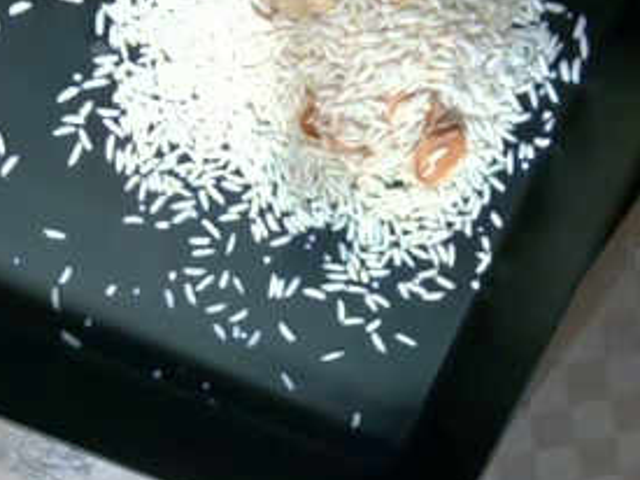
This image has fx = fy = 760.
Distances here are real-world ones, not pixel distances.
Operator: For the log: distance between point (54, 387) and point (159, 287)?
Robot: 40 mm
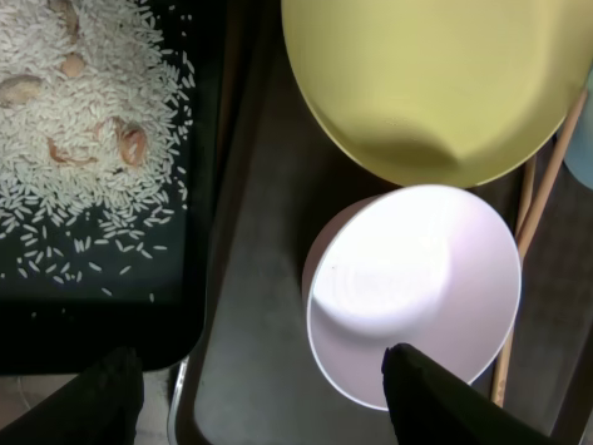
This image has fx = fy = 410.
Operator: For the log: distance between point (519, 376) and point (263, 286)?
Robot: 206 mm
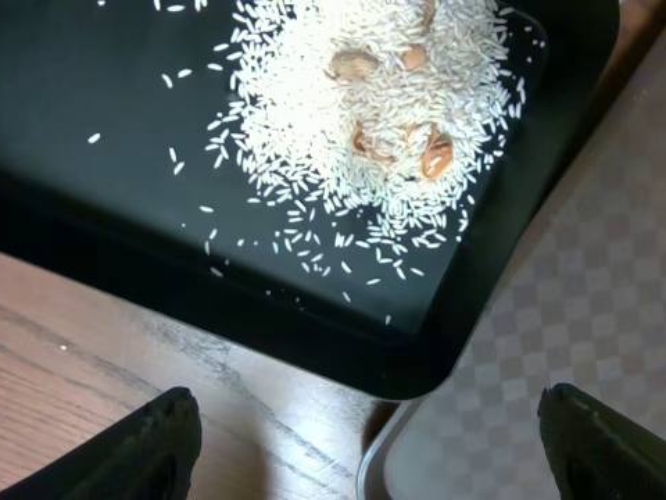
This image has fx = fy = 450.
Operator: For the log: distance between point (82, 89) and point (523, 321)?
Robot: 234 mm
